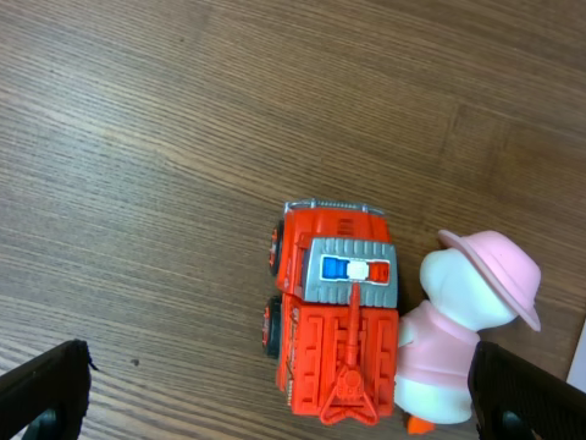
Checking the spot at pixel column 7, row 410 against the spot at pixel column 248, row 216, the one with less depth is the spot at pixel column 7, row 410.
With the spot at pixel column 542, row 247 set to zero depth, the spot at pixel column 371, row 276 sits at -3.4 inches.
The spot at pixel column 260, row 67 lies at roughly 9.4 inches from the camera.
